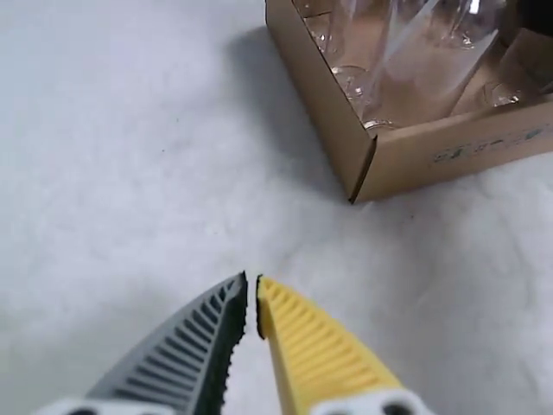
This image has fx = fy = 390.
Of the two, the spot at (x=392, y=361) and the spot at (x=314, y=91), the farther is the spot at (x=314, y=91).
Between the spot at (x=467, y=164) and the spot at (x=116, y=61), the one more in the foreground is the spot at (x=467, y=164).
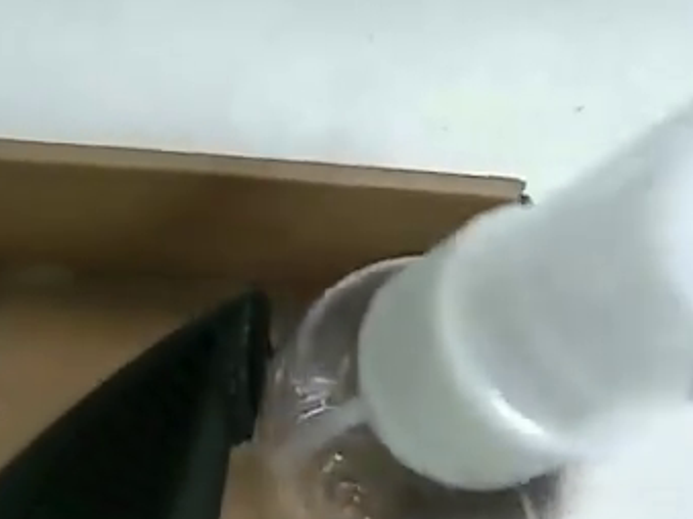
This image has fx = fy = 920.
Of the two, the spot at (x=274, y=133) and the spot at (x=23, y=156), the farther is the spot at (x=274, y=133).
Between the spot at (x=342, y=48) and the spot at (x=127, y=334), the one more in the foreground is the spot at (x=127, y=334).
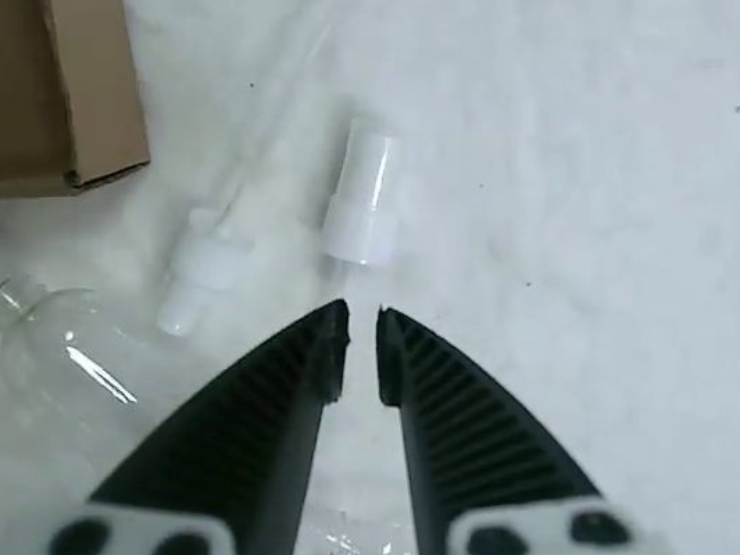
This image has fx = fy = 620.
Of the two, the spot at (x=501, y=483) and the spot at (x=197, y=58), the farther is the spot at (x=197, y=58).
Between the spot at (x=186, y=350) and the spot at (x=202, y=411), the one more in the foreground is the spot at (x=202, y=411).
